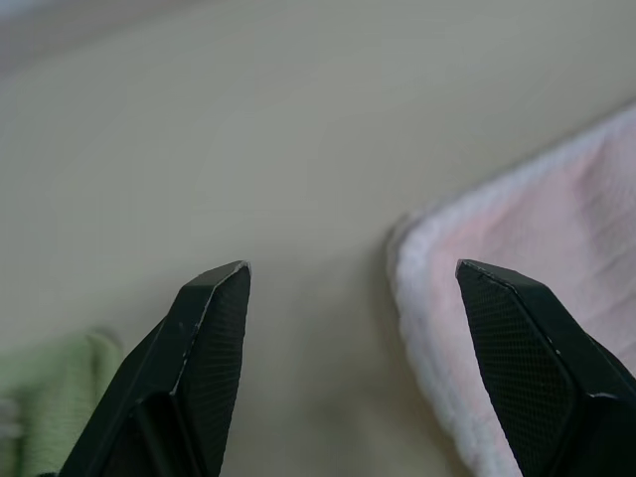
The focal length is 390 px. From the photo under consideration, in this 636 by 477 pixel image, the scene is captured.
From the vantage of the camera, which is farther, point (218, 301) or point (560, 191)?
point (560, 191)

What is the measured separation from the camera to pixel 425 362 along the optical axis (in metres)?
0.121

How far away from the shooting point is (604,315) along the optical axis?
13.1 centimetres

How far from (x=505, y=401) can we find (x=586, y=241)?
98mm

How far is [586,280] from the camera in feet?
0.453

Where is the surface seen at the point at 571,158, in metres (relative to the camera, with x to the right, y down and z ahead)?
(0.108, -0.035, 0.166)

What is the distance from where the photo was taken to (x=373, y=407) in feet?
0.374

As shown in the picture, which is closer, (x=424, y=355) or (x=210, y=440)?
(x=210, y=440)

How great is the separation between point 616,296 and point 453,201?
66 millimetres

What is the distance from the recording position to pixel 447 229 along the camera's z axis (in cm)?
15.6

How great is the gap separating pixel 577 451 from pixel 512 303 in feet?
0.085

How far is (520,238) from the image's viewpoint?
150mm

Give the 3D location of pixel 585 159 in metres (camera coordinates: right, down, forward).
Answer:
(0.113, -0.034, 0.164)

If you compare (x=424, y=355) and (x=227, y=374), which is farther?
(x=424, y=355)

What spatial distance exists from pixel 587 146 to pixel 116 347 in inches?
8.23

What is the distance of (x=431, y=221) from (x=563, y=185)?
57mm

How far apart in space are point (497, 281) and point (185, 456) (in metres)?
0.067

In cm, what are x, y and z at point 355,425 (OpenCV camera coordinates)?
(1.0, 5.2, 11.0)

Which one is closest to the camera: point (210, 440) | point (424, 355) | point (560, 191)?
point (210, 440)

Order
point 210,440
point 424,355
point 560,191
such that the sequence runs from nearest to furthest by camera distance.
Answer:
1. point 210,440
2. point 424,355
3. point 560,191

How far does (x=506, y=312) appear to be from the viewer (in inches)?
3.05

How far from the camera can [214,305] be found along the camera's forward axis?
7.5 centimetres

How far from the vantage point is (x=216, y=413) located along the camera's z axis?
0.235 feet
